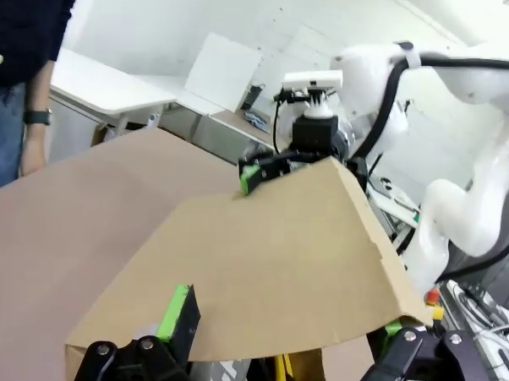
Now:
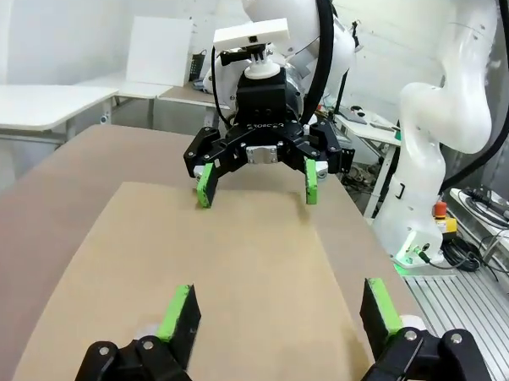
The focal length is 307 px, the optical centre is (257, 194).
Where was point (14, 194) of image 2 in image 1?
[73, 167]
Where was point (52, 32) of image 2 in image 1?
[130, 19]
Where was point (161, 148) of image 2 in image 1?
[208, 170]
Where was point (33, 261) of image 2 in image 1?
[83, 233]
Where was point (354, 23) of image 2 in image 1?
[408, 101]
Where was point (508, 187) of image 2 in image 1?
[506, 292]
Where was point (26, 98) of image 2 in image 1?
[92, 75]
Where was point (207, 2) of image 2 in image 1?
[278, 38]
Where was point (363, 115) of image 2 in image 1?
[390, 189]
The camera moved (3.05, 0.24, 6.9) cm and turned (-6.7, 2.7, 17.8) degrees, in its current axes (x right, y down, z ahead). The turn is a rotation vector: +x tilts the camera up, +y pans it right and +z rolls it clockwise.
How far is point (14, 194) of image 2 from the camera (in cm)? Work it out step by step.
Same point in image 1: (73, 167)
Lens distortion: too large to triangulate
Depth: about 35.6 cm
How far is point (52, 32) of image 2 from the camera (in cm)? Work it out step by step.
Same point in image 1: (130, 19)
Lens distortion: too large to triangulate
Depth: about 146.8 cm
